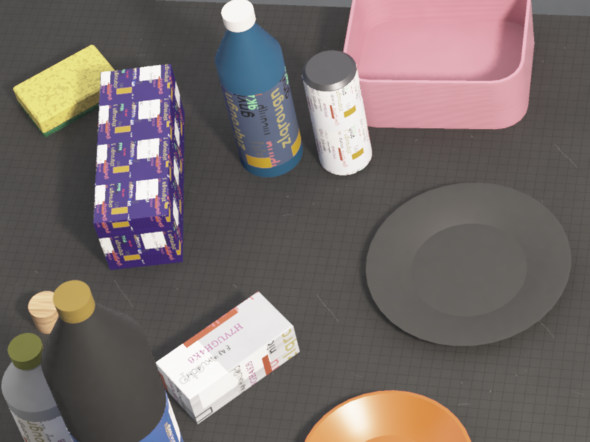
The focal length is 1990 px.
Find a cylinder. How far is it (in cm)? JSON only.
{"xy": [43, 311], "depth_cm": 190.0}
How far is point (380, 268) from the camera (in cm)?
189.1
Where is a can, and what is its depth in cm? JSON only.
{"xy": [337, 112], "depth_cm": 190.8}
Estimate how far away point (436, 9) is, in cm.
208.3
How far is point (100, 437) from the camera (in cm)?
162.0
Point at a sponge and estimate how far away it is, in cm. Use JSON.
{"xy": [63, 90], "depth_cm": 208.1}
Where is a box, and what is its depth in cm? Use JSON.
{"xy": [140, 168], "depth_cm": 193.1}
